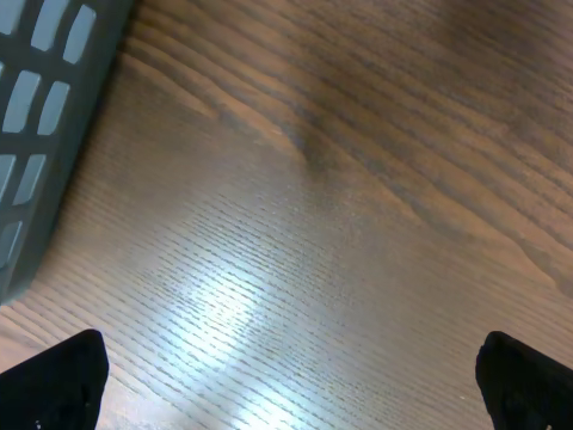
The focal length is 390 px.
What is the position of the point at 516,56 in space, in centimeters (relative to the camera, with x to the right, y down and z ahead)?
(12.7, -8.7, 21.1)

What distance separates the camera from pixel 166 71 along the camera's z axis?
230 mm

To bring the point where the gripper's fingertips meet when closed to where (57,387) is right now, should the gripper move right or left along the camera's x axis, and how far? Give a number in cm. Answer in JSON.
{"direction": "left", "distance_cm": 4.6}

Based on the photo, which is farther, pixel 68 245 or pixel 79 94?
pixel 68 245

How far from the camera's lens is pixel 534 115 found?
0.698ft

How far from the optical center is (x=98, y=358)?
93 millimetres

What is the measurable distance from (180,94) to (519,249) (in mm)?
218

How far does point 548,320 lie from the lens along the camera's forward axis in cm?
22.3

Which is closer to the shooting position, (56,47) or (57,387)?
(57,387)

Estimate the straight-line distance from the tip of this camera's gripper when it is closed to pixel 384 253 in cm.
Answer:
14.6

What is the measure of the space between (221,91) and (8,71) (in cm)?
10.7

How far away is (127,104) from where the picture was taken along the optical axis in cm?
23.5

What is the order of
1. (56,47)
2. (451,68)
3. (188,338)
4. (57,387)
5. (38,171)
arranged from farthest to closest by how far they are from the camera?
(188,338), (451,68), (38,171), (56,47), (57,387)

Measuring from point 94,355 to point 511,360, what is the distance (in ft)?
0.31

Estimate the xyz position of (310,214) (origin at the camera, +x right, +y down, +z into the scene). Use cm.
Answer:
(1.5, 0.0, 23.1)

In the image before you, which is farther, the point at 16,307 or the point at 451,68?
the point at 16,307

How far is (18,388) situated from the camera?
0.219 feet

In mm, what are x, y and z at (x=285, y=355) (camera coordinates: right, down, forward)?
(0, 87, 241)

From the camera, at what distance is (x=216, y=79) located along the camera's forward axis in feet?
0.75

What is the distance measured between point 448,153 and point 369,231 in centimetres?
6.3

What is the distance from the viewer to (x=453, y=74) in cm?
21.5

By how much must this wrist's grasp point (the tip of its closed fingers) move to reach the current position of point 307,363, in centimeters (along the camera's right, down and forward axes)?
(1.3, 5.8, 14.5)

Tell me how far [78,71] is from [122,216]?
8.9 centimetres

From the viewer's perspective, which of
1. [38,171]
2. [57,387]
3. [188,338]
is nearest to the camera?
[57,387]

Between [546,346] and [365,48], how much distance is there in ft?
0.67

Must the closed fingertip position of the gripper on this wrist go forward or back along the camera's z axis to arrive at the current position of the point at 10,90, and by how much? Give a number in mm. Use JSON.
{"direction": "forward", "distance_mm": 56}

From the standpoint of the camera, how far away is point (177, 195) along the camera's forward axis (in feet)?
0.78
